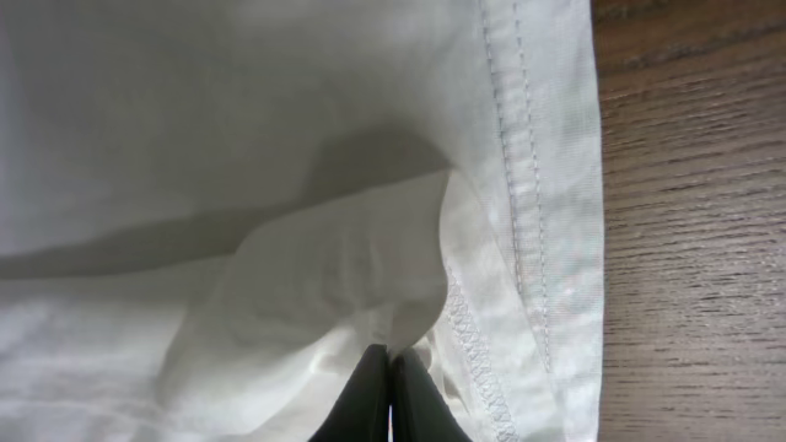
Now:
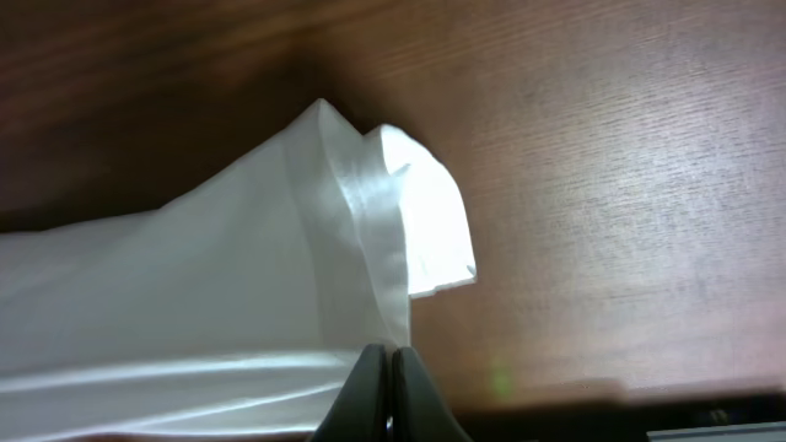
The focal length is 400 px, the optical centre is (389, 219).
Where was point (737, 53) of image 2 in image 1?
out of view
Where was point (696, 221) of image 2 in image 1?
out of view
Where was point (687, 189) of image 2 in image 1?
out of view
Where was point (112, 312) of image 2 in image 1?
out of view
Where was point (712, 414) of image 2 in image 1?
out of view
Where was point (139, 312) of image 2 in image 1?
out of view
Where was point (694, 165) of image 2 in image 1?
out of view
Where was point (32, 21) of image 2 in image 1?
out of view
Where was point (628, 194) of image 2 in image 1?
out of view
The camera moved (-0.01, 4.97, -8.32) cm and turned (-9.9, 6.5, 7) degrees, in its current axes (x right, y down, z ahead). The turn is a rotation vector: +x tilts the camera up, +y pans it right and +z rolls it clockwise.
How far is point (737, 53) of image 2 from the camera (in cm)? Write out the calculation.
In image 1: out of view, so can't triangulate
Depth by eye ≈ 16.8 cm
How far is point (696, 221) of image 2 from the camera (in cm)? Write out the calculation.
In image 1: out of view, so can't triangulate
Depth by eye ≈ 21.3 cm
